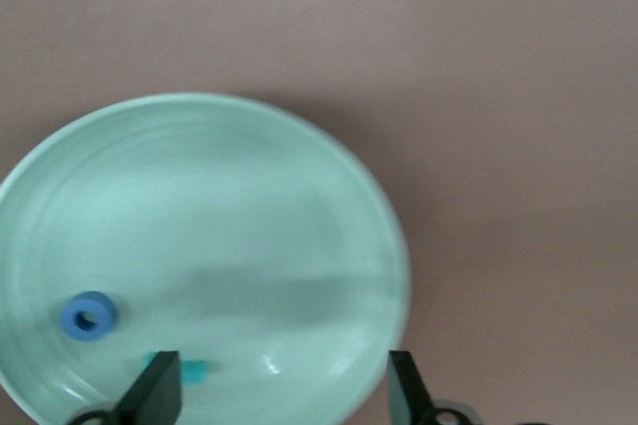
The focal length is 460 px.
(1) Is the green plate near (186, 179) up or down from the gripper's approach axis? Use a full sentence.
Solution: For pointing at the green plate near (186, 179), the required vertical shift in gripper coordinates is up.
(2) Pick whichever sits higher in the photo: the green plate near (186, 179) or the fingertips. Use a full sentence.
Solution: The green plate near (186, 179) is higher in the photo.
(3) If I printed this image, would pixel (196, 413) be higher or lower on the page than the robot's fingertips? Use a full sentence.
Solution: Pixel (196, 413) is lower in the image.
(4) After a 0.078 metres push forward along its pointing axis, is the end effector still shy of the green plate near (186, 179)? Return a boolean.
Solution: false
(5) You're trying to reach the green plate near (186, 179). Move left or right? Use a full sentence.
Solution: To line up with the green plate near (186, 179), the gripper must shift left.
